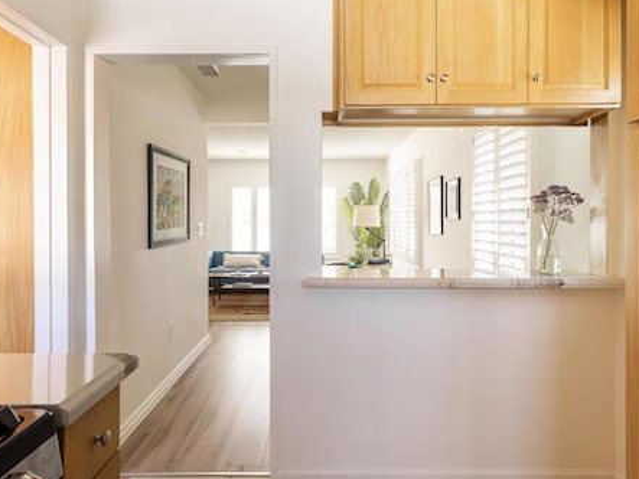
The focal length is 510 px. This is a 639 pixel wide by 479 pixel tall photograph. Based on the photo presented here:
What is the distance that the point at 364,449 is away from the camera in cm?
241

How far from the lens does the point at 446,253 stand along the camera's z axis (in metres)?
5.11

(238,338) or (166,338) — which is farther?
(238,338)

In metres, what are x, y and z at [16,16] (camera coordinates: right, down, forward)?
(-1.15, -0.84, 1.89)

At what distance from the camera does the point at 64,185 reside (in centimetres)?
227

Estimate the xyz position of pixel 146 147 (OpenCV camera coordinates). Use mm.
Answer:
(-1151, -611, 3357)

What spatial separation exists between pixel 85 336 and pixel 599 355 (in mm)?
2389

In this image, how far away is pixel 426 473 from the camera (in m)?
2.41

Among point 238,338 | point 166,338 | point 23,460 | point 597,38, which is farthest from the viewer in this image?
point 238,338

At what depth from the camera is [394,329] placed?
2.39 m

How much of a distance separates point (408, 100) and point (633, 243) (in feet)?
3.82

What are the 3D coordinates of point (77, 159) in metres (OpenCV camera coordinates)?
(-1.12, -0.37, 2.34)

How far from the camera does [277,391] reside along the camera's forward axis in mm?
2399

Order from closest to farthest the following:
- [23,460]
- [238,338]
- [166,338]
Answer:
[23,460] → [166,338] → [238,338]

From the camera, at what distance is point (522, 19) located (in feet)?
6.82

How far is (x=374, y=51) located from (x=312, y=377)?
4.89 ft

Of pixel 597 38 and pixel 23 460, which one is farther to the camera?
pixel 597 38

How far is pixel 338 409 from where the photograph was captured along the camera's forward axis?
7.89 ft

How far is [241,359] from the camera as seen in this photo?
4686mm

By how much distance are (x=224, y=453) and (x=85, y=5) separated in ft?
7.82

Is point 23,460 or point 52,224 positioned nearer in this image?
point 23,460

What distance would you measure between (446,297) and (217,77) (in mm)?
2646

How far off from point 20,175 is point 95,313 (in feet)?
2.35
